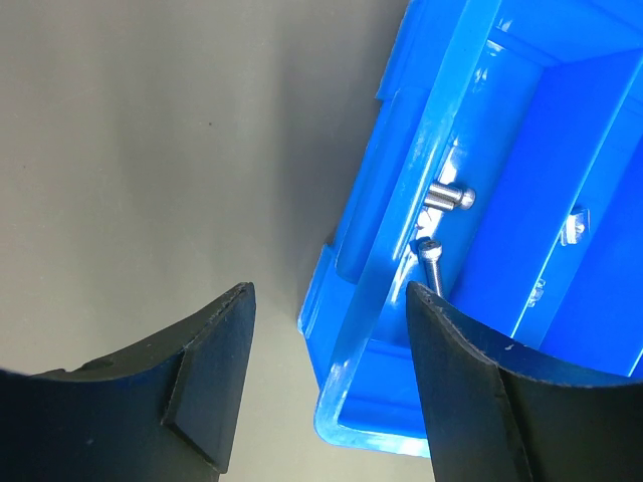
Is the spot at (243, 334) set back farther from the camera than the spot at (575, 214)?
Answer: No
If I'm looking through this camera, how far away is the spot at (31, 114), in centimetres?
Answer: About 17.3 cm.
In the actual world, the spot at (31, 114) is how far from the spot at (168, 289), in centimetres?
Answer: approx 10.0 cm
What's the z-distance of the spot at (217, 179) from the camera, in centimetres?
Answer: 19.6 cm.
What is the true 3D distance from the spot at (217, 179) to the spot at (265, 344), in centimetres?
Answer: I get 9.8 cm.
